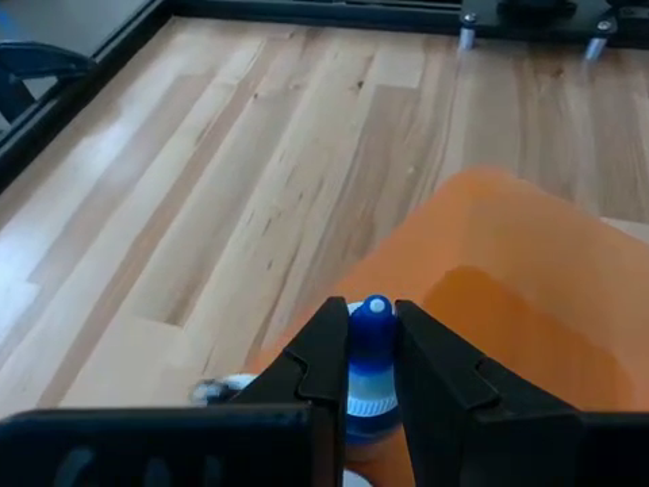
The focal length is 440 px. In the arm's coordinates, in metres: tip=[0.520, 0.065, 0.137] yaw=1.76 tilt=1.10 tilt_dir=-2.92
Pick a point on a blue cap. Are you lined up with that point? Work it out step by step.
Blue cap: pixel (375, 325)
Going straight down, the gripper lands at: (379, 465)
Gap right in the picture ≈ -0.002 m
Gap up in the picture ≈ -0.005 m, after correcting for the viewing angle (in raw pixels, the point is above the landing spot)
Picture right, in the arm's axes = (cos(yaw), sin(yaw)) = (cos(1.76), sin(1.76)) = (-0.188, 0.982)
Picture up, in the arm's axes = (-sin(yaw), cos(yaw)) = (-0.982, -0.188)
Move = gap right * picture right + gap up * picture up = -0.002 * (-0.188, 0.982) + (-0.005) * (-0.982, -0.188) = (0.005, -0.001) m
Goal = tip + move = (0.520, 0.065) + (0.005, -0.001) = (0.525, 0.064) m
Length of the move = sqrt(0.005^2 + (-0.001)^2) = 0.005 m
Lined up (within 0.02 m)? 0.005 < 0.02, so yes
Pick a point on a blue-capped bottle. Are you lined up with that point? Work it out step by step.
Blue-capped bottle: pixel (369, 355)
Going straight down, the gripper lands at: (379, 465)
Gap right in the picture ≈ -0.003 m
Gap up in the picture ≈ -0.010 m, after correcting for the viewing angle (in raw pixels, the point is above the landing spot)
Picture right, in the arm's axes = (cos(yaw), sin(yaw)) = (cos(1.76), sin(1.76)) = (-0.188, 0.982)
Picture up, in the arm's axes = (-sin(yaw), cos(yaw)) = (-0.982, -0.188)
Move = gap right * picture right + gap up * picture up = -0.003 * (-0.188, 0.982) + (-0.010) * (-0.982, -0.188) = (0.010, -0.001) m
Goal = tip + move = (0.520, 0.065) + (0.010, -0.001) = (0.530, 0.064) m
Length of the move = sqrt(0.010^2 + (-0.001)^2) = 0.010 m
Lined up (within 0.02 m)? 0.010 < 0.02, so yes
